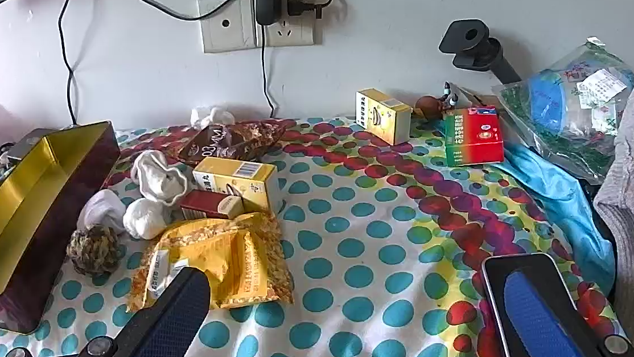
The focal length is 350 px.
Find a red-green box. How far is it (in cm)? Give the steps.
Position in the image: (473, 135)
Edge pixels: (444, 137), (501, 132)
Span in the image = sqrt((501 - 444)^2 + (137 - 132)^2) = 57 px
Physical span: about 7.2 cm
Depth = focal length * physical span / span in the image = 350 * 7.2 / 57 = 44.2 cm
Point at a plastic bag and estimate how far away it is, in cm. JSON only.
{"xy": [569, 113], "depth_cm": 40.2}
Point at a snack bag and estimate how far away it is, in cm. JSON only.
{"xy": [222, 266], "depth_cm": 24.4}
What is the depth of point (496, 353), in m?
0.214
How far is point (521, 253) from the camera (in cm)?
30.2
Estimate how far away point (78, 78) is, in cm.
46.4
